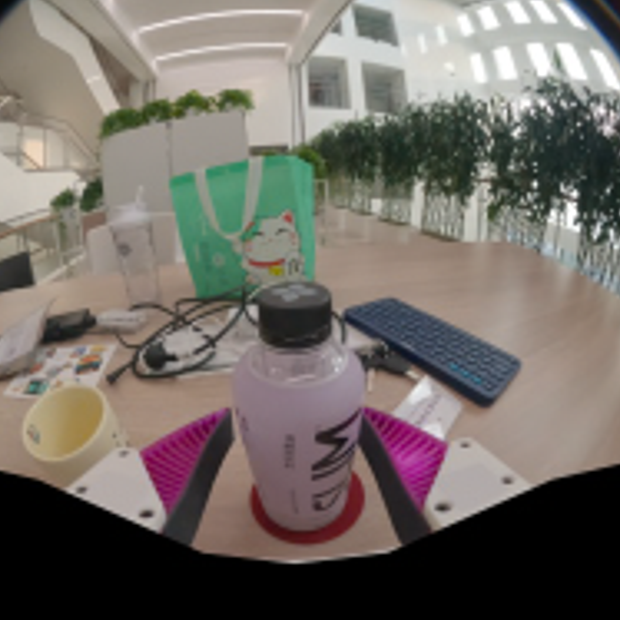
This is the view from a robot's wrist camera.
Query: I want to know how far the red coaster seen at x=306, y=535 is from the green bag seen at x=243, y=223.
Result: about 46.6 cm
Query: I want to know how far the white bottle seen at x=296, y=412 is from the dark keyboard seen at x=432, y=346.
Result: about 31.7 cm
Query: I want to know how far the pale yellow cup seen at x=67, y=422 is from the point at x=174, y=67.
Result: about 898.4 cm
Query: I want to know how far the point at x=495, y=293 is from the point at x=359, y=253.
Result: about 44.1 cm
